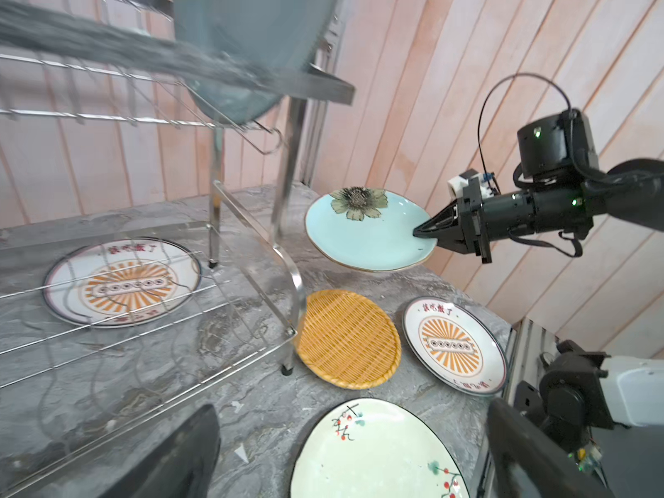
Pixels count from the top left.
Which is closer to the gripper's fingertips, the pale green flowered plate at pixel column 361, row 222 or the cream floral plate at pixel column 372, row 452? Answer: the cream floral plate
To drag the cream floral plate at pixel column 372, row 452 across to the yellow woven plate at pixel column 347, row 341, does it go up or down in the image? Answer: up
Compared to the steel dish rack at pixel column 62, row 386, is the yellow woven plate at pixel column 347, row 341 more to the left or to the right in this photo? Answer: right
